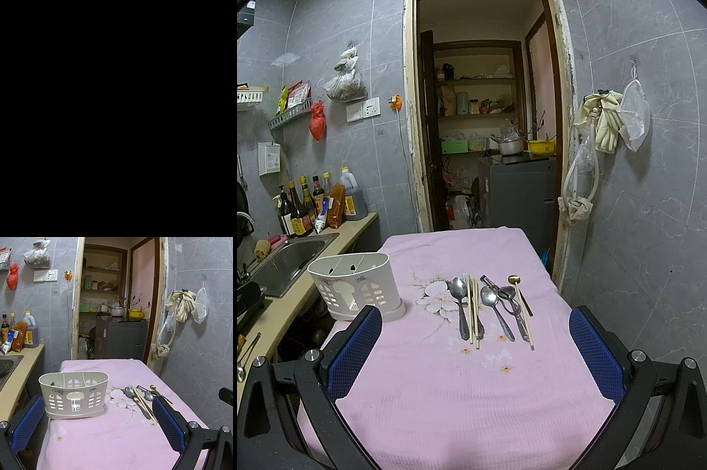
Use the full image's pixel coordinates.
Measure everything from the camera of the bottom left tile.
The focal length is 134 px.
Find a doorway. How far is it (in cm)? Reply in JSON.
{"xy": [116, 294], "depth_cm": 211.0}
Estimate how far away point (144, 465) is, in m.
0.225
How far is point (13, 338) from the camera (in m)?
0.748
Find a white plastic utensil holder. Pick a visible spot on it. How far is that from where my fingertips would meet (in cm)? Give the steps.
Where the fingertips would meet: at (98, 393), depth ≈ 13.1 cm
White plastic utensil holder: at (74, 395), depth ≈ 32.5 cm
Ahead = object depth - fingertip depth = 32.5 - 13.1 = 19.4 cm
Right of the fingertips ≈ -5.9 cm
Down from the fingertips ≈ 5.8 cm
Distance = √(ahead² + right² + down²) = √(19.4² + (-5.9)² + 5.8²) = 21.1 cm
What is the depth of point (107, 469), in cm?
22.1
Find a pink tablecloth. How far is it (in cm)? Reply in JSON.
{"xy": [100, 446], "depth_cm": 28.3}
